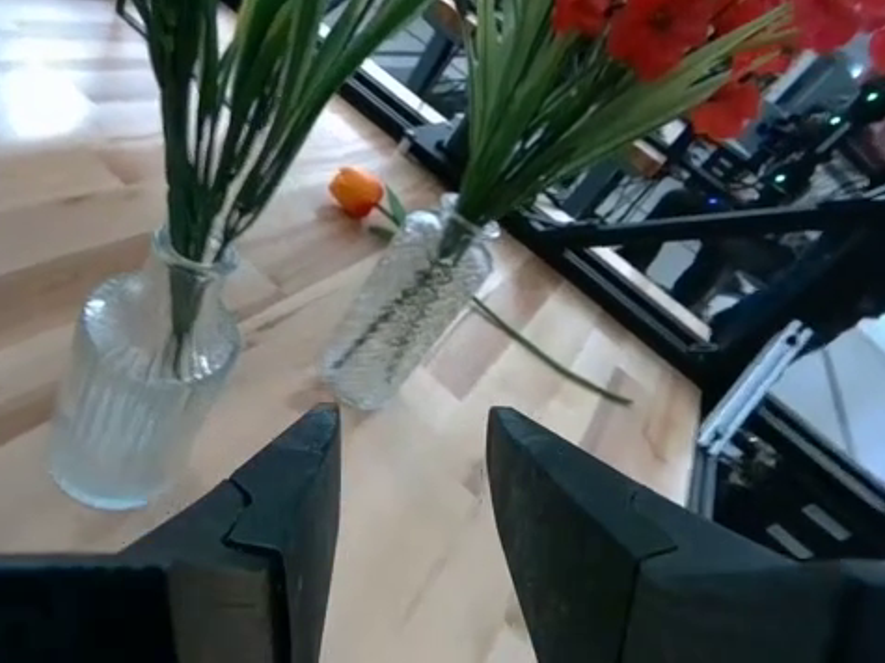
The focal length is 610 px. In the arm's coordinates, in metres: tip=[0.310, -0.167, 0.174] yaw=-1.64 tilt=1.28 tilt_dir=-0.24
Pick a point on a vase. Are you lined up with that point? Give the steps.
Vase: pixel (159, 339)
Going straight down, the gripper lands: below the picture
Error right in the picture ≈ -0.045 m
Error up in the picture ≈ 0.088 m
Picture right, in the arm's axes = (cos(yaw), sin(yaw)) = (cos(-1.64), sin(-1.64)) = (-0.069, -0.998)
Picture up, in the arm's axes = (-sin(yaw), cos(yaw)) = (0.998, -0.069)
Move = error right * picture right + error up * picture up = -0.045 * (-0.069, -0.998) + 0.088 * (0.998, -0.069) = (0.091, 0.039) m
Goal = tip + move = (0.310, -0.167) + (0.091, 0.039) = (0.401, -0.128) m
Distance to move = sqrt(0.091^2 + 0.039^2) = 0.099 m
Lined up (within 0.02 m)? 0.099 >= 0.02, so no
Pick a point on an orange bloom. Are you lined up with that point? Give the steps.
Orange bloom: pixel (356, 189)
Going straight down, the gripper lands: below the picture
Error right in the picture ≈ 0.056 m
Error up in the picture ≈ 0.403 m
Picture right, in the arm's axes = (cos(yaw), sin(yaw)) = (cos(-1.64), sin(-1.64)) = (-0.069, -0.998)
Picture up, in the arm's axes = (-sin(yaw), cos(yaw)) = (0.998, -0.069)
Move = error right * picture right + error up * picture up = 0.056 * (-0.069, -0.998) + 0.403 * (0.998, -0.069) = (0.398, -0.084) m
Goal = tip + move = (0.310, -0.167) + (0.398, -0.084) = (0.708, -0.251) m
Distance to move = sqrt(0.398^2 + (-0.084)^2) = 0.407 m
Lined up (within 0.02 m)? 0.407 >= 0.02, so no
